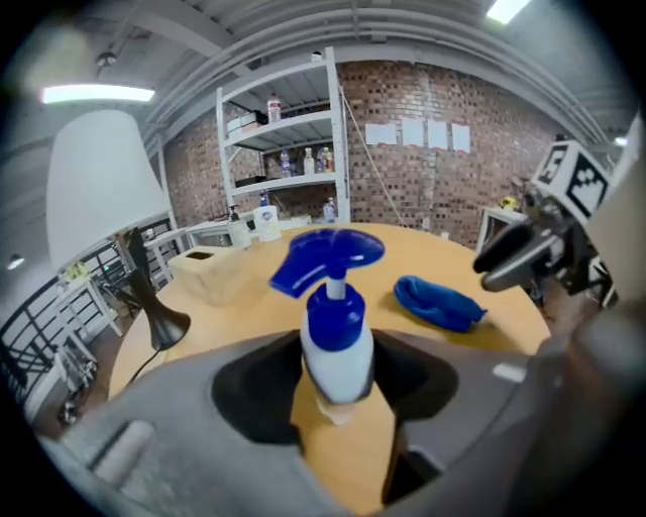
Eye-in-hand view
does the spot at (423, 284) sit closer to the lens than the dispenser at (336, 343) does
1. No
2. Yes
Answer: 1
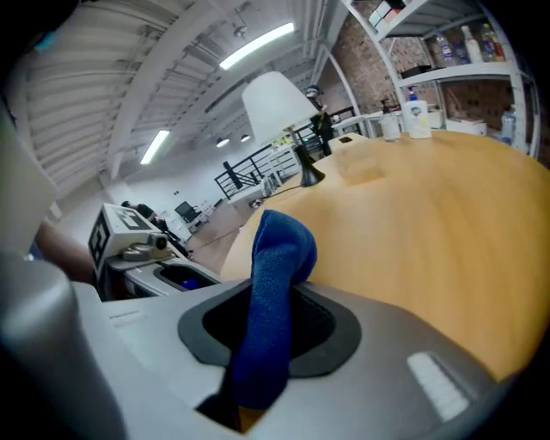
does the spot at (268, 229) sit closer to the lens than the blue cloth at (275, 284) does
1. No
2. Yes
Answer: 1
